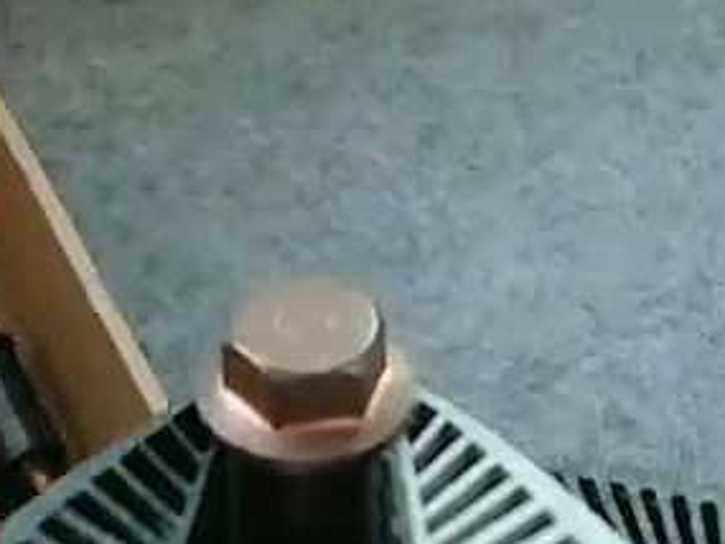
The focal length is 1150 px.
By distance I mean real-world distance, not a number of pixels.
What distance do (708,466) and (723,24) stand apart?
0.218 metres

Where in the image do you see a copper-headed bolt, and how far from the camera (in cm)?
(309,359), 10.5 cm

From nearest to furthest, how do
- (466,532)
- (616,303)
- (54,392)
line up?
(466,532)
(54,392)
(616,303)

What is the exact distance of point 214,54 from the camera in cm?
39.2

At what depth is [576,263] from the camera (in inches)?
15.00

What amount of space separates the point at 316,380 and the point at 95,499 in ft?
0.073

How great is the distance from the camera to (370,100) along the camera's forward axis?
0.400 meters

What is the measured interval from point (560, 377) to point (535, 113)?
0.114 meters

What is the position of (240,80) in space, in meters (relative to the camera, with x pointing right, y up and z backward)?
(-0.041, 0.065, -0.387)

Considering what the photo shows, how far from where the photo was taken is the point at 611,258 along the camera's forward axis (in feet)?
1.270

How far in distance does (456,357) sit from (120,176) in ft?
0.379

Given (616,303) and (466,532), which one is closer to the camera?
(466,532)

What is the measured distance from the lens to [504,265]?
0.372 m

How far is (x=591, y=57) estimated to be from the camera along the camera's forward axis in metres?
0.449

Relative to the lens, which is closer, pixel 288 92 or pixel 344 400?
pixel 344 400

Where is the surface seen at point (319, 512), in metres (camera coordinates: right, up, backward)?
(-0.004, -0.023, -0.112)

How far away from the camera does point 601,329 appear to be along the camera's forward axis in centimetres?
36.7

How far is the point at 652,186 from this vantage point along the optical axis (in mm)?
413
